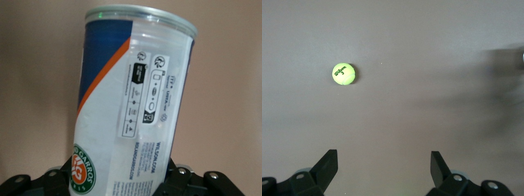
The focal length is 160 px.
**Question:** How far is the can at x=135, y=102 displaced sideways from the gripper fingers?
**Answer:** right 1.2 cm

